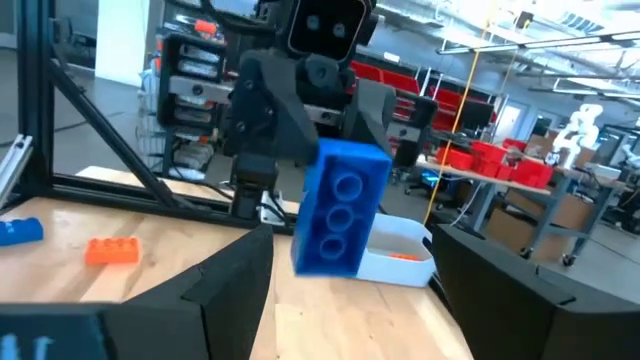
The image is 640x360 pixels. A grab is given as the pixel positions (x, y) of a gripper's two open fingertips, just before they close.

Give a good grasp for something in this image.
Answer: [[76, 250], [147, 247]]

